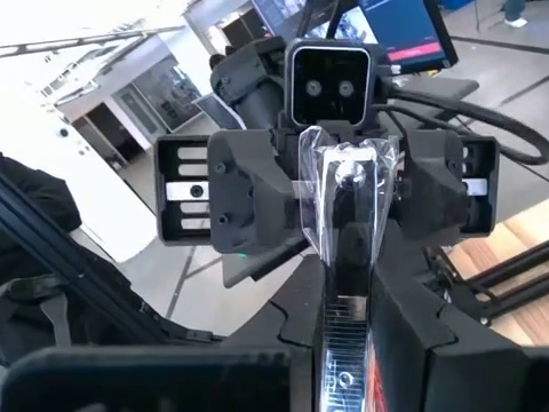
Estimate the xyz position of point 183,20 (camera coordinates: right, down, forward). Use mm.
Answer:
(-1133, -2349, 4811)

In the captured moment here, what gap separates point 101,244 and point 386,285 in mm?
4323

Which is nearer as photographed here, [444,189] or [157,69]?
[444,189]

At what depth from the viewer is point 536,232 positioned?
1.914 ft

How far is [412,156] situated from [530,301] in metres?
0.484

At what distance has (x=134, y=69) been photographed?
15.964ft

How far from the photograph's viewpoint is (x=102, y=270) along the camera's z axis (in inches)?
19.84

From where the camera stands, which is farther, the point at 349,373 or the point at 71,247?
the point at 71,247

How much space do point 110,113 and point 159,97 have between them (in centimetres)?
63.2

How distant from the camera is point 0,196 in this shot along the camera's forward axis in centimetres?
43.8

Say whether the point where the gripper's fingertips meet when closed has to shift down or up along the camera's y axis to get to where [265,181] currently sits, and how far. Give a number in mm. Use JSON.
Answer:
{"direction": "up", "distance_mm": 28}

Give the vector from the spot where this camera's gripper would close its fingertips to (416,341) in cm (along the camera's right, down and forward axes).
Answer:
(0.3, 0.5, -4.5)

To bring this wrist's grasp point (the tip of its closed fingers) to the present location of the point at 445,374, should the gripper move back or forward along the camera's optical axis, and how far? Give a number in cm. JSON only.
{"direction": "back", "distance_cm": 5.5}

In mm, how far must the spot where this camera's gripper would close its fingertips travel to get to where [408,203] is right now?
78

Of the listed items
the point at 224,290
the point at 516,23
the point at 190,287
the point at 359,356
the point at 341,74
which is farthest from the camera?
the point at 516,23

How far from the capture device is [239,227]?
0.582 feet

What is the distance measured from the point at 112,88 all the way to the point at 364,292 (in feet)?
17.570

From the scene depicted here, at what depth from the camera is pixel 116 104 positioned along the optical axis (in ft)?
16.042

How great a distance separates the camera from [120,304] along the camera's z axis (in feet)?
1.650

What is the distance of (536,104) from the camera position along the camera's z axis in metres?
2.297

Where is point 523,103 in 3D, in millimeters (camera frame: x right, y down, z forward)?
(1726, -712, 2403)

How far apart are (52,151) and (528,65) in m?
4.291

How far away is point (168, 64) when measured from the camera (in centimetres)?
495.7

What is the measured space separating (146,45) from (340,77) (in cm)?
528.6

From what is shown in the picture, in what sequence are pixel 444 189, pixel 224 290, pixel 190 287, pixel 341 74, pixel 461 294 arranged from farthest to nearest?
pixel 190 287 → pixel 224 290 → pixel 461 294 → pixel 341 74 → pixel 444 189

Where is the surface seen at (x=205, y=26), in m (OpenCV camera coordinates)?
(-0.880, -2.318, 4.905)

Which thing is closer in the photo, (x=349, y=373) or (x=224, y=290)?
(x=349, y=373)
